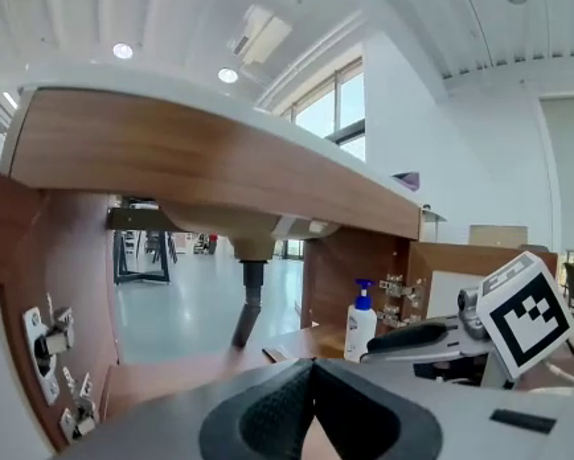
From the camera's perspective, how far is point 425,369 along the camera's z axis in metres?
0.126

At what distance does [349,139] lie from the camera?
3566mm

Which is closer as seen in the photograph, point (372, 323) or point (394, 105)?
point (372, 323)

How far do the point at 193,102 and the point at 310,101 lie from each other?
567.3 cm

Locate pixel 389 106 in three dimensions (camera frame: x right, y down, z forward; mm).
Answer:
(1472, -1904, 2575)

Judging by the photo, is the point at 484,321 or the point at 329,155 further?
the point at 329,155

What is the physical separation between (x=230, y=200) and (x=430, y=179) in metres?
2.675

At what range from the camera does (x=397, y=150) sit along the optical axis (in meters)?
2.459

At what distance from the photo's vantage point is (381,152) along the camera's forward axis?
267.6 centimetres

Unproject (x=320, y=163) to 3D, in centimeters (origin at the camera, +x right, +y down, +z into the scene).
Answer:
(3.6, -7.3, 21.3)

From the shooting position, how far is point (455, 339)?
0.122 meters

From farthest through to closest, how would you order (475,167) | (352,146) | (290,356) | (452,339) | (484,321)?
(352,146)
(475,167)
(290,356)
(452,339)
(484,321)

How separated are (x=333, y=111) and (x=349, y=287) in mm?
4487

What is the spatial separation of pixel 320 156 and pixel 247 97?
750.4cm

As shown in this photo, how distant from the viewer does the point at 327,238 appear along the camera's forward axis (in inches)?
23.49

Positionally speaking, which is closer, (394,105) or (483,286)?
(483,286)

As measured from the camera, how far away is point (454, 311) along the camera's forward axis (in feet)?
0.885

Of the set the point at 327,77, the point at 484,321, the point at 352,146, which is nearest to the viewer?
the point at 484,321

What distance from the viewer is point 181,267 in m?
2.592

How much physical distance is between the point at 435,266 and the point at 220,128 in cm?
39.5

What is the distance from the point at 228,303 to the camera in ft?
4.218

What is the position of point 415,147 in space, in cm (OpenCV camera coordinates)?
(163.2, -112.5, 223.5)

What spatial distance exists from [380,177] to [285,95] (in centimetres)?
601.8
